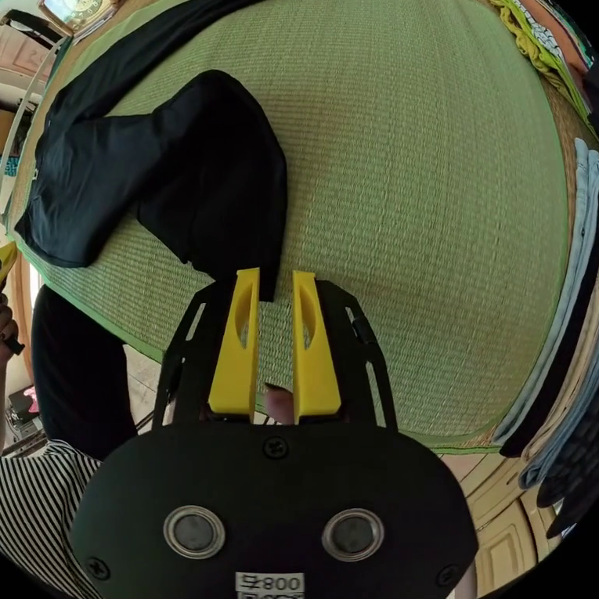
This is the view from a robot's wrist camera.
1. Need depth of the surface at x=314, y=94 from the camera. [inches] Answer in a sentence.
From the lens, the surface at x=314, y=94 is about 5.4 inches away.
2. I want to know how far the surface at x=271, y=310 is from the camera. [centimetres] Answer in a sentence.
The depth of the surface at x=271, y=310 is 17.3 centimetres.
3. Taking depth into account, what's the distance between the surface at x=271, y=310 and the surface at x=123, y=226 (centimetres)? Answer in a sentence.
The straight-line distance between the surface at x=271, y=310 and the surface at x=123, y=226 is 19.2 centimetres.
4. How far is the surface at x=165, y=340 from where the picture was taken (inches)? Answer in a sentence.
Relative to the camera, the surface at x=165, y=340 sits at a depth of 7.6 inches.
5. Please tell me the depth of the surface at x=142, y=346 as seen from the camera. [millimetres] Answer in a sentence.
In this image, the depth of the surface at x=142, y=346 is roughly 199 millimetres.
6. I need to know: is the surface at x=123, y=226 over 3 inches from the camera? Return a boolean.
true
